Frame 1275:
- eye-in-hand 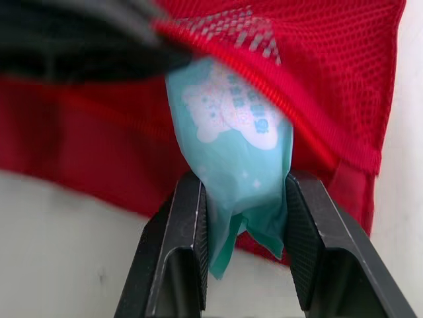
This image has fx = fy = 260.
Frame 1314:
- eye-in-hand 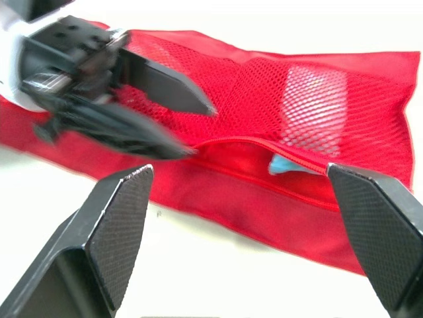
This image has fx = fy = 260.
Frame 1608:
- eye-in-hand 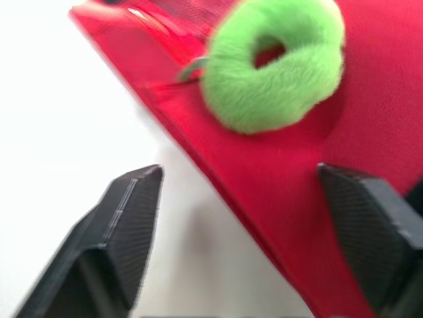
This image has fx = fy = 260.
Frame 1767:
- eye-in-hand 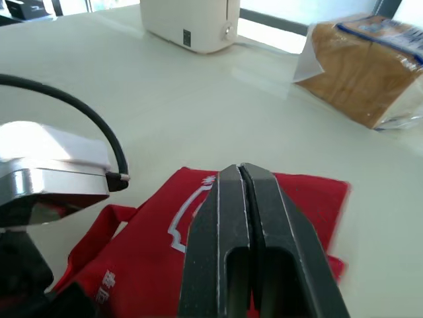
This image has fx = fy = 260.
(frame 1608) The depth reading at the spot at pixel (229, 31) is 4.1 inches.
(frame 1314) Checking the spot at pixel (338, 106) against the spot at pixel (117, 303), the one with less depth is the spot at pixel (117, 303).
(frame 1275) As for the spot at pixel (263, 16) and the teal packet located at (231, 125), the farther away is the spot at pixel (263, 16).
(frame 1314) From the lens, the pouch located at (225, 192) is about 6.8 inches away.
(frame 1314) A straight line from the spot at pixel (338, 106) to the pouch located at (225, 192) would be 4.0 inches long.
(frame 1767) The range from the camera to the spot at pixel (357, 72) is 15.0 inches.
